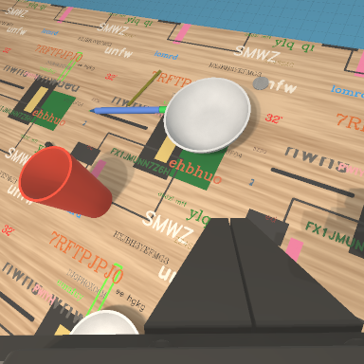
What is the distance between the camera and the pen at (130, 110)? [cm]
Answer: Around 44.9cm.
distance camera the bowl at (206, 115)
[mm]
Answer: Close to 408mm.
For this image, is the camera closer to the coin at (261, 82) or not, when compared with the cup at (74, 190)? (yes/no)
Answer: No
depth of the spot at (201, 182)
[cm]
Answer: Close to 37.4cm.
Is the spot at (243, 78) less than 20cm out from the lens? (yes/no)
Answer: No
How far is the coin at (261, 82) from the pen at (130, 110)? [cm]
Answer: Estimated: 20.3cm.
